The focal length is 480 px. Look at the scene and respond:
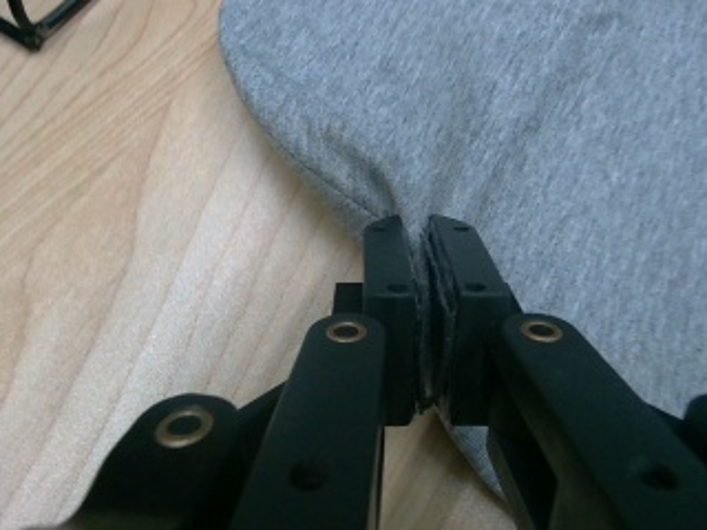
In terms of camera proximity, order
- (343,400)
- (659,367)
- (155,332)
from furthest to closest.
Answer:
(155,332) > (659,367) > (343,400)

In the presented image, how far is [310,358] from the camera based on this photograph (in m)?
0.069

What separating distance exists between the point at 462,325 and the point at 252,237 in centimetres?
6.6

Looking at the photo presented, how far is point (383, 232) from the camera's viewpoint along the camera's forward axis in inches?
3.88

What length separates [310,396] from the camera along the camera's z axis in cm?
6.2

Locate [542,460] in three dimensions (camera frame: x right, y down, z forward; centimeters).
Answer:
(2.8, 2.9, 6.8)

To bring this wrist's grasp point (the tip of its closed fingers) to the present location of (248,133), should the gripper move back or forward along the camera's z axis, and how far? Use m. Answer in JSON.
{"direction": "forward", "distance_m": 0.026}

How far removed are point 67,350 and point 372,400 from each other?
88 mm

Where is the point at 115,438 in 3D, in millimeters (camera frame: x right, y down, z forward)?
(-52, 38, 108)

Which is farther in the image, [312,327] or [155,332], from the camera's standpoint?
[155,332]

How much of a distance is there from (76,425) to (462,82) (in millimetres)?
124

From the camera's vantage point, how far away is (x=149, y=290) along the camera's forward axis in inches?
4.73

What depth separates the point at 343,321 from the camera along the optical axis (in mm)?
76

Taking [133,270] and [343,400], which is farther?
[133,270]

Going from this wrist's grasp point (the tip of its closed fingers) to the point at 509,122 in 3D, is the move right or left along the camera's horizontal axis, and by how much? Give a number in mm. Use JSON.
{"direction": "right", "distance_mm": 23}

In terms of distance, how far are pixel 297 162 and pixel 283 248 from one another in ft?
0.076

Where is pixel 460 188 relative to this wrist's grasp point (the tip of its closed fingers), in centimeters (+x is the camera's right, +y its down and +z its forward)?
(0.8, -2.0, 0.0)

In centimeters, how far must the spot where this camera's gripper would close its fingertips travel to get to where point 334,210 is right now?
2.7

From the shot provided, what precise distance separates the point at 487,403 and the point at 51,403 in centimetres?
9.5

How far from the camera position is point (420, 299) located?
0.095 metres

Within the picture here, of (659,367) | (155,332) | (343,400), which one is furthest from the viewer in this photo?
(155,332)

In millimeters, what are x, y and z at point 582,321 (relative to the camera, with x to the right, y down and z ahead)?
(49, 12, 99)

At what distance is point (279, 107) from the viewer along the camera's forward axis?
0.378ft

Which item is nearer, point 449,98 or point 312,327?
point 312,327

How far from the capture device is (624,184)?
0.113 meters

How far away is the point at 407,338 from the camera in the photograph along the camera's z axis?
0.265 ft

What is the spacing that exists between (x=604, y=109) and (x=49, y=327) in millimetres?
150
